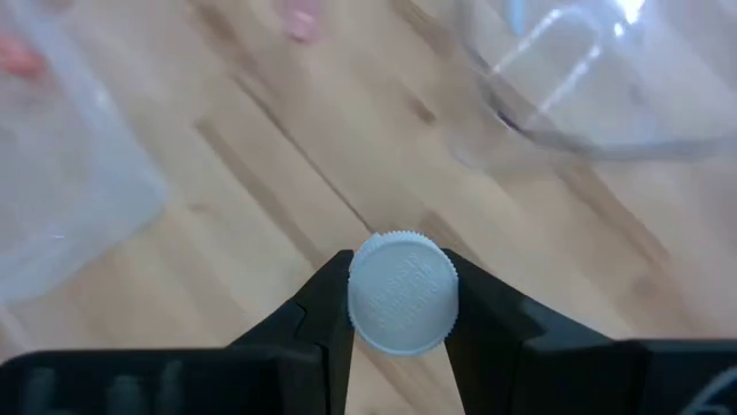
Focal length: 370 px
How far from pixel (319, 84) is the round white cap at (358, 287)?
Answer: It comes to 21.4 cm.
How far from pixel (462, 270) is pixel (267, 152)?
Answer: It comes to 19.3 cm.
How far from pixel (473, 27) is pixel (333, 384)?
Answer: It comes to 26.1 cm.
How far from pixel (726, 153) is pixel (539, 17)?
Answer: It comes to 15.4 cm.
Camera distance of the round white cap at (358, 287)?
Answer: About 7.1 cm from the camera.
